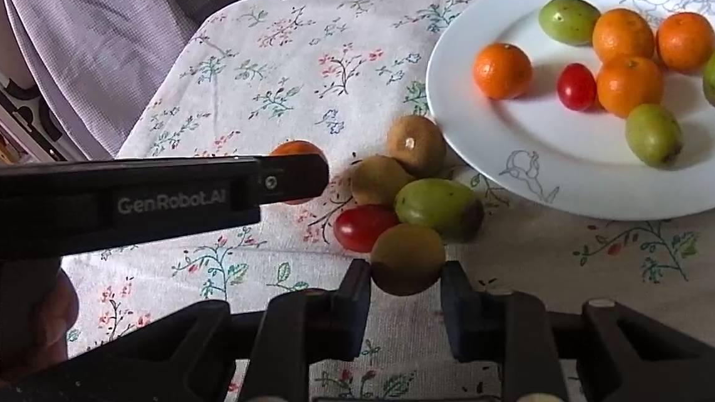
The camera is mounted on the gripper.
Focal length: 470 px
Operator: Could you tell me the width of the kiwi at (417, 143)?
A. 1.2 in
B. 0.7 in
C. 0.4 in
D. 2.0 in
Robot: A
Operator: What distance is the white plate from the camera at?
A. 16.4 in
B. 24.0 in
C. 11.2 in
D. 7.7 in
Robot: D
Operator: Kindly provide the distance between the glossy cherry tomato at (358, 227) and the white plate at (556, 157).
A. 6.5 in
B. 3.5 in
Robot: B
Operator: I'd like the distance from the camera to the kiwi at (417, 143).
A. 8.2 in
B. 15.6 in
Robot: A
